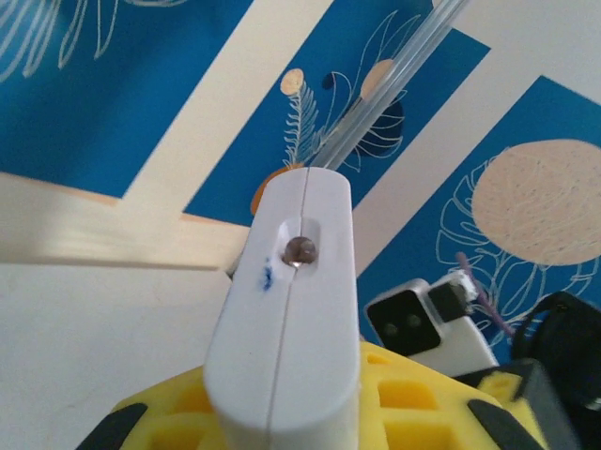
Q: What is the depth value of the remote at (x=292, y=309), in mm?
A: The remote at (x=292, y=309) sits about 55 mm away.
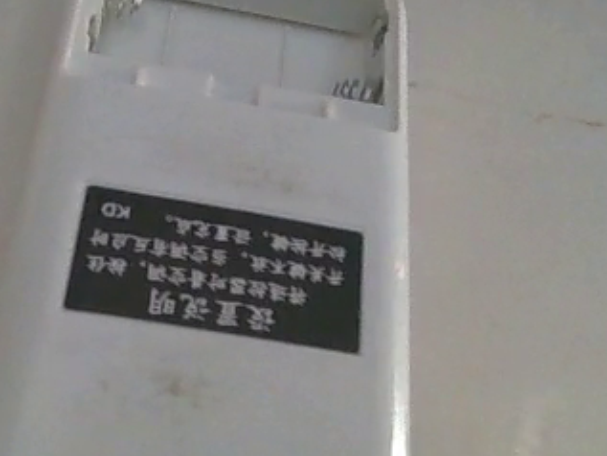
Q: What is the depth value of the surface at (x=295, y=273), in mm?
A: The surface at (x=295, y=273) sits about 97 mm away.
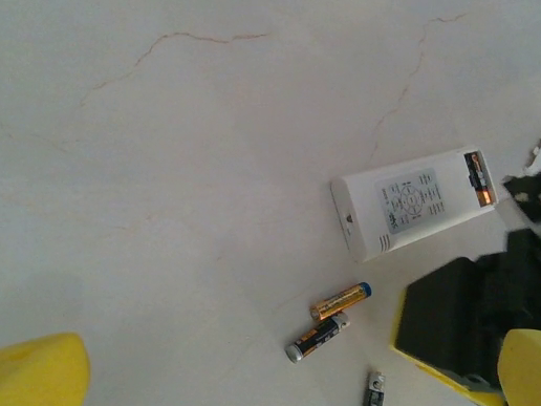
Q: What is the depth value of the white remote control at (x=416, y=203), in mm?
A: The white remote control at (x=416, y=203) sits about 278 mm away.
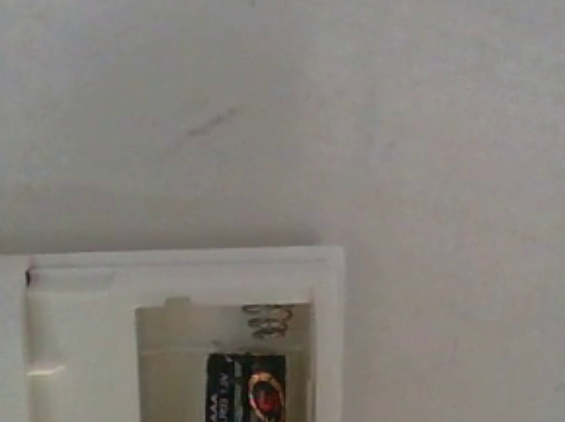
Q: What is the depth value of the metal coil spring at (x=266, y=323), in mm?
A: The metal coil spring at (x=266, y=323) sits about 98 mm away.
